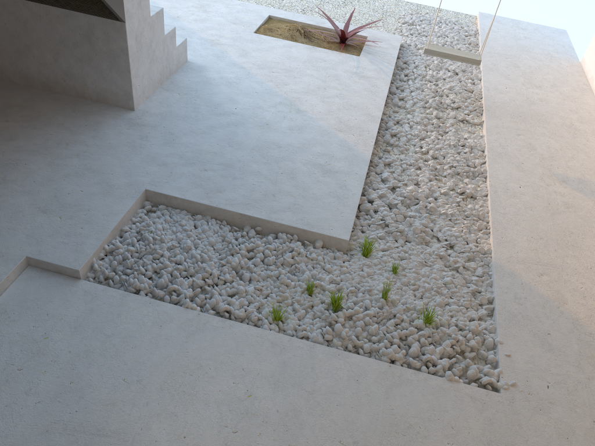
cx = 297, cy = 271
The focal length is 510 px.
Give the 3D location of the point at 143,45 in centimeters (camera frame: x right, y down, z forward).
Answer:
(-102, -150, 340)

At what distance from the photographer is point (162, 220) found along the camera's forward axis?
2.86 meters

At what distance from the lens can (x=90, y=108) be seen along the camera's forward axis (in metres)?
3.47

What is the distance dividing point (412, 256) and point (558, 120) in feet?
8.12

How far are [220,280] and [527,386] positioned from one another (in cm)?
153

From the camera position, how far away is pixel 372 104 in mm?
4036

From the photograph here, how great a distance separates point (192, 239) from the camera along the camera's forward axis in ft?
9.14

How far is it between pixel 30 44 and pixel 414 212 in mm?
2729

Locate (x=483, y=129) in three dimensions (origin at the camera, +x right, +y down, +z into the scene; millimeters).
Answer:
(1520, -1161, 4186)

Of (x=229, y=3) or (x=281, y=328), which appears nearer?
(x=281, y=328)

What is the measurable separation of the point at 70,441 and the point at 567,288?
2.59 meters

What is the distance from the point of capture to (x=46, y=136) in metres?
3.17

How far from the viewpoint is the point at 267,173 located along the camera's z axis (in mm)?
3182

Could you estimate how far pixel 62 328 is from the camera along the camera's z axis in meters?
2.25

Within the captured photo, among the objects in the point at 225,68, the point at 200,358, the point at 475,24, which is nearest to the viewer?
the point at 200,358

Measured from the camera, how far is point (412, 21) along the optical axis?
5.83 metres

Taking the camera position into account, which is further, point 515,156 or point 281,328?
point 515,156

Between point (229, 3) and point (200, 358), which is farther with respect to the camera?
point (229, 3)

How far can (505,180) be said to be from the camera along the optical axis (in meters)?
3.59

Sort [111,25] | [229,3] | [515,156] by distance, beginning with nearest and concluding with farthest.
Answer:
1. [111,25]
2. [515,156]
3. [229,3]

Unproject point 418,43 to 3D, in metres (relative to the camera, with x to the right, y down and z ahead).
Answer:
(1.26, -2.38, 5.34)

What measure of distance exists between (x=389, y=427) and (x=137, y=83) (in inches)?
108

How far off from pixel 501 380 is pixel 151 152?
237 centimetres
